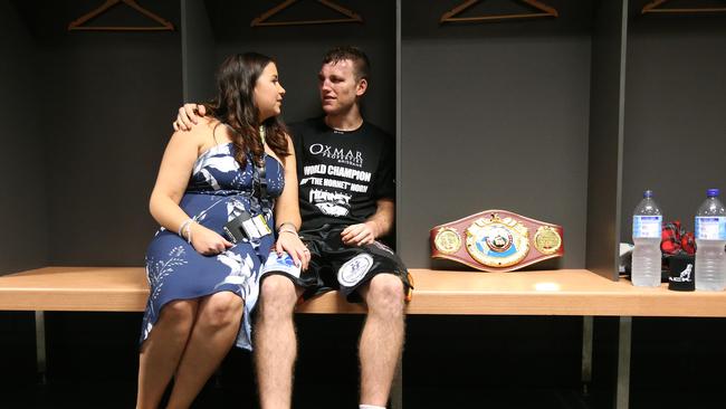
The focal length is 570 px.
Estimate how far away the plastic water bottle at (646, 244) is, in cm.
207.4
